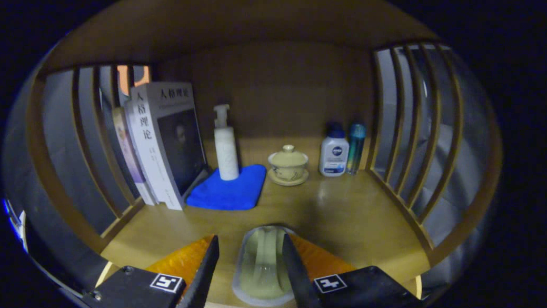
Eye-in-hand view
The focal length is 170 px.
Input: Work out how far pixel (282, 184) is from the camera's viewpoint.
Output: 33.3 centimetres
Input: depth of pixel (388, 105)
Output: 28.0 centimetres
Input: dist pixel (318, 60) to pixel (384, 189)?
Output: 33.7 centimetres
